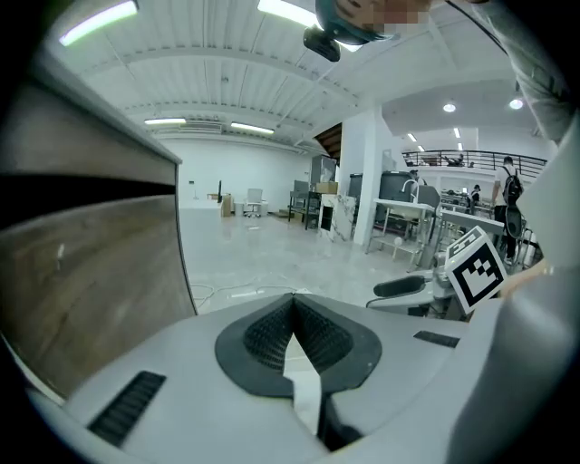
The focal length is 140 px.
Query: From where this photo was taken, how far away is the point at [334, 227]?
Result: 2225 millimetres
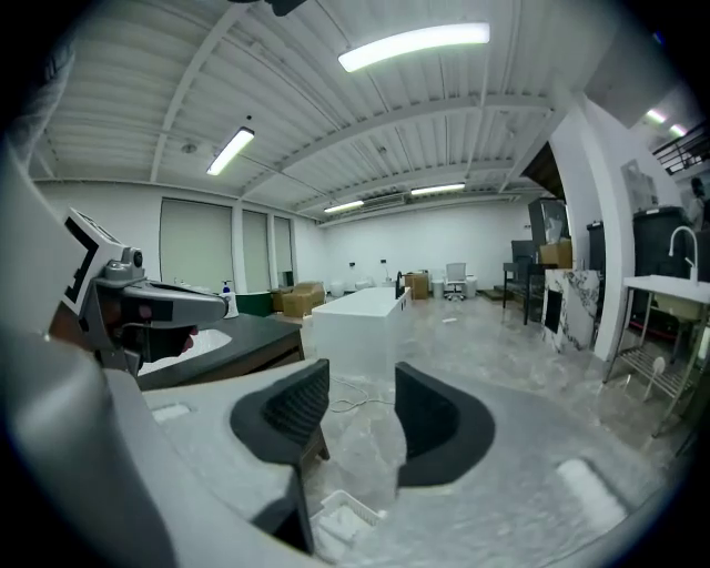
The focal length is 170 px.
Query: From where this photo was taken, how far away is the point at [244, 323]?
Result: 579 millimetres
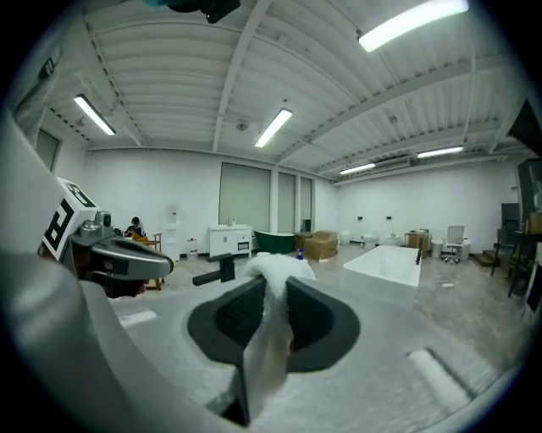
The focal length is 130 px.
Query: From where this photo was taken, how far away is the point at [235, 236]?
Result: 2900 millimetres
